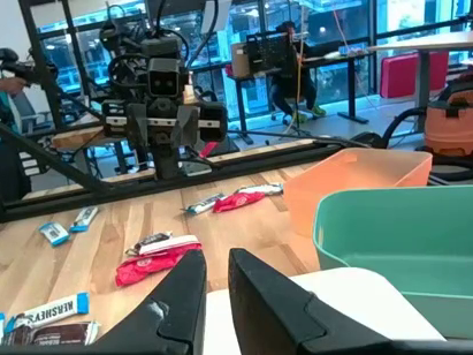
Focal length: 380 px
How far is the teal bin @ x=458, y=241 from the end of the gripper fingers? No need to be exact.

Something like 0.37 meters.

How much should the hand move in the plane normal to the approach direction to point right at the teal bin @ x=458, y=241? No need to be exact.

Shift 0.26 meters right and 0.11 meters down.

